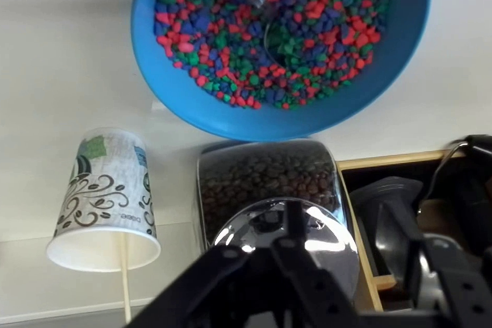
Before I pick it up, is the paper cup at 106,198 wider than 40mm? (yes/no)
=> Yes.
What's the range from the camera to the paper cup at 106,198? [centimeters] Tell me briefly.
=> The range from the camera to the paper cup at 106,198 is 31.8cm.
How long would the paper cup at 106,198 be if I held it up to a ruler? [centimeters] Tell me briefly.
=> Along its longest axis, the paper cup at 106,198 measures 13.2cm.
